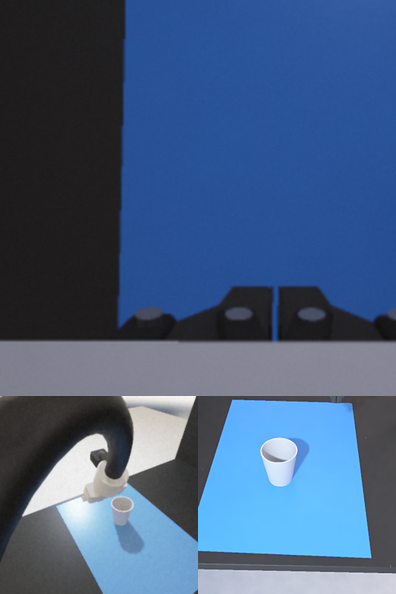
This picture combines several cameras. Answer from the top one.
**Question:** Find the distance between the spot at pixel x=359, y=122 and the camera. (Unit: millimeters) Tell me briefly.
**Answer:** Maybe 322 millimetres.

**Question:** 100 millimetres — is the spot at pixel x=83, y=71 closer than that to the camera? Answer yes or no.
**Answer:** no

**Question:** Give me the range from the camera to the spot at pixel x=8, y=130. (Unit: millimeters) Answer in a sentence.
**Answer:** It's about 352 millimetres away.

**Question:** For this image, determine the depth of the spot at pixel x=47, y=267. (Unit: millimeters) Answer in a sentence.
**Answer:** It's 335 millimetres away.

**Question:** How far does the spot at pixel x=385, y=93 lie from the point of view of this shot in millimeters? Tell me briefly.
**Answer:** Roughly 322 millimetres.

